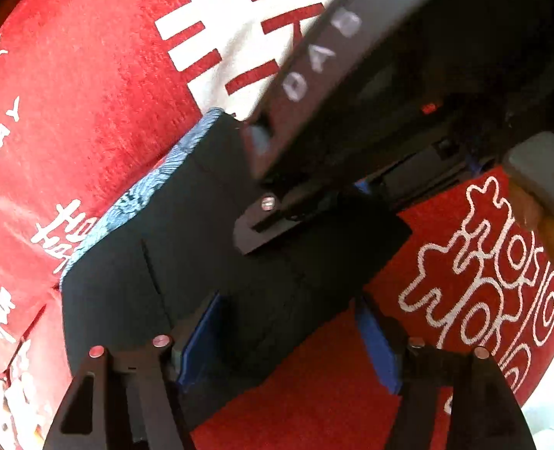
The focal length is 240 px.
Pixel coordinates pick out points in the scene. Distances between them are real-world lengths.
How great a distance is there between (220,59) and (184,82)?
0.052 metres

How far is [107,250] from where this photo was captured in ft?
0.533

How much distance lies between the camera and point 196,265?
135 millimetres

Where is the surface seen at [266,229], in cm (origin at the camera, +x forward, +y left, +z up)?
(10.1, 0.4, -0.2)

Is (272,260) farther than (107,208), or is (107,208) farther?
(107,208)

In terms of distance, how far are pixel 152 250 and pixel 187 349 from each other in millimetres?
103

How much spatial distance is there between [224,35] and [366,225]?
27.7 cm

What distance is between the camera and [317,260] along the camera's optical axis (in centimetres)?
10.4

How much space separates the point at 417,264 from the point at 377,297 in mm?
39

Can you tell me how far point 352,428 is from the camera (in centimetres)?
10.9

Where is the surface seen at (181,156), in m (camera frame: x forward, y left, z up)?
(0.178, 0.079, 0.056)

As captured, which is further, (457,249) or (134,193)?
(134,193)

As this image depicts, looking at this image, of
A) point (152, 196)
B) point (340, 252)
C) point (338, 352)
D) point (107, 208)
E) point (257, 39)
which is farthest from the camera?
point (107, 208)

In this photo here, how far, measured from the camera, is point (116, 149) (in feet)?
0.786

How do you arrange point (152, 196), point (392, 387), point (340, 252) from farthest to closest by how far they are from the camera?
1. point (152, 196)
2. point (340, 252)
3. point (392, 387)

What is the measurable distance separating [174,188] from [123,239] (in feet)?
0.203

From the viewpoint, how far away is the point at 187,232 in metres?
0.147

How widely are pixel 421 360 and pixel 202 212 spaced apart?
0.142 metres

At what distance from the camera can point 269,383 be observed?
13.9 centimetres

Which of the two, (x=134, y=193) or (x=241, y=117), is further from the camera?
(x=241, y=117)

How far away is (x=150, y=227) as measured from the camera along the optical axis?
16.2 centimetres

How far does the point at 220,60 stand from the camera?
0.236m

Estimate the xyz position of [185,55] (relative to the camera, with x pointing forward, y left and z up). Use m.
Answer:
(0.215, 0.112, 0.201)
